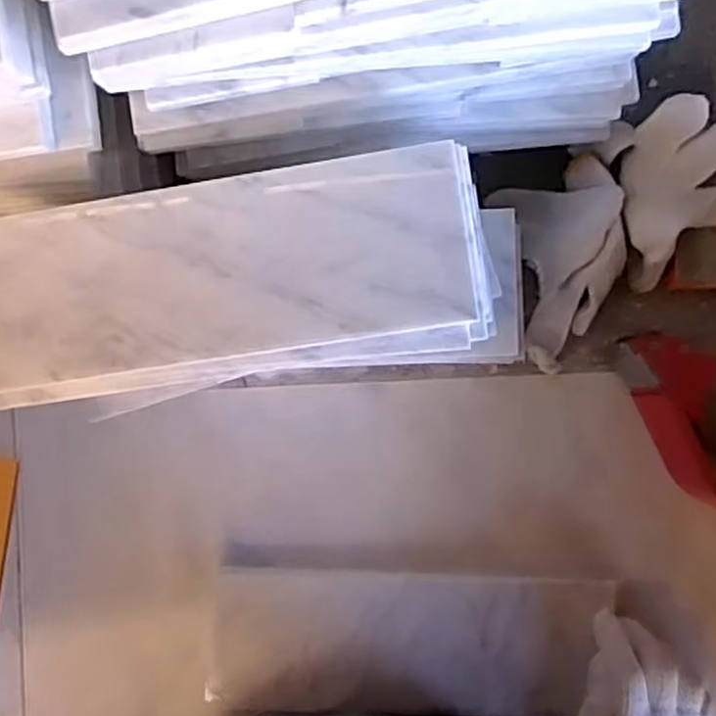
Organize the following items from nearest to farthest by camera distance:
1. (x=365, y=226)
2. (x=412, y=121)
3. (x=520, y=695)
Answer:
(x=365, y=226)
(x=412, y=121)
(x=520, y=695)

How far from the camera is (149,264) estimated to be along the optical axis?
42.9cm

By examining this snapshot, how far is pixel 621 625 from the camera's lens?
51.9 cm

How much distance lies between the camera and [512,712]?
53.8 centimetres

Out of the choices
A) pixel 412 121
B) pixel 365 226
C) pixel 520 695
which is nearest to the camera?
pixel 365 226

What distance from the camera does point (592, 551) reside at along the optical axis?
0.56 meters

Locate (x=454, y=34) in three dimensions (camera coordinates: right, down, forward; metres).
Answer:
(0.052, -0.172, 0.395)

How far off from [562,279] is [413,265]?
181 mm

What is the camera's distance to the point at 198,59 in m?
0.36

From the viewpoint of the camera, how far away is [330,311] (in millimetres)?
418

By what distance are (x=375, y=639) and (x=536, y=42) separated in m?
0.42

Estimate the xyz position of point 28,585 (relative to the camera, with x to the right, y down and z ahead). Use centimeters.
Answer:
(-26.6, 18.4, 59.8)

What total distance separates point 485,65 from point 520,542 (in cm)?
34.1

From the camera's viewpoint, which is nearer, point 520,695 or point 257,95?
point 257,95

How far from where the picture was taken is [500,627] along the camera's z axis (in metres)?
0.54

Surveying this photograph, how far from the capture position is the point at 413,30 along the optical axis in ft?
1.27

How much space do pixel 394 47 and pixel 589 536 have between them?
37.7 cm

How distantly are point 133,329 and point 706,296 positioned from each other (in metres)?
0.42

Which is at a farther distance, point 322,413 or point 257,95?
point 322,413

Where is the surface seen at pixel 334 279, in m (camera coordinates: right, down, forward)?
(-0.013, -0.044, 0.419)

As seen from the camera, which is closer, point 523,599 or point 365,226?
point 365,226

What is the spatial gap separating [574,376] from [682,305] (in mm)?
100

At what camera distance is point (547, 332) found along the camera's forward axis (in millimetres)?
561
